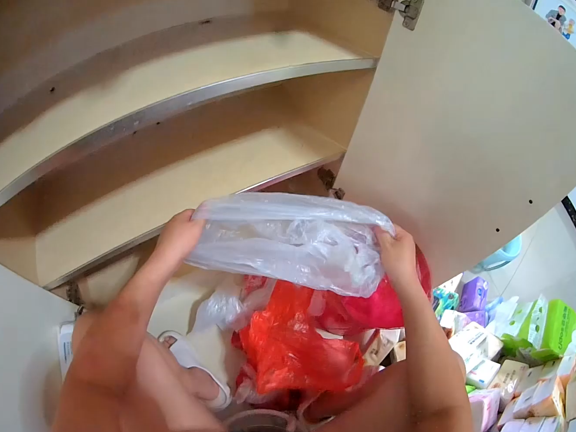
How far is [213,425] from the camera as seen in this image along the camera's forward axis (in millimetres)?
338

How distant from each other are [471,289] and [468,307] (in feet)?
0.255

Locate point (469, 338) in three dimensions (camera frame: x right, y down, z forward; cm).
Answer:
(44.8, 28.1, 49.0)

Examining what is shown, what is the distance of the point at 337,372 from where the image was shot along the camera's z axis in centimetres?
52.6

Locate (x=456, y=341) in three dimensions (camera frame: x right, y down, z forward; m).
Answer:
(0.416, 0.291, 0.502)

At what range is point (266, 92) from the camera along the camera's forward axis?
0.660m

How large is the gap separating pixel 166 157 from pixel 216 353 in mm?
535

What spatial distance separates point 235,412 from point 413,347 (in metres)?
0.477

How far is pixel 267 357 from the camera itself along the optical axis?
1.673 ft

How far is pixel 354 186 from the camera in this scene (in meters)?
0.626

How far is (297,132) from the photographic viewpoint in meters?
0.624

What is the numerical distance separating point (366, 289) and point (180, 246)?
0.292 meters

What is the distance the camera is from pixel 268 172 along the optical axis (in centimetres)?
56.3

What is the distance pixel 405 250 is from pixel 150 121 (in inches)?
25.39

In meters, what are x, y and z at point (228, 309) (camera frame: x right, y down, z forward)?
(-0.150, 0.236, 0.638)

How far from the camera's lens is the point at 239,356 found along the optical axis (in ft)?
2.109

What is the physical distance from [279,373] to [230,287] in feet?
0.953

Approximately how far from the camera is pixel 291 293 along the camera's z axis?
59.7 cm
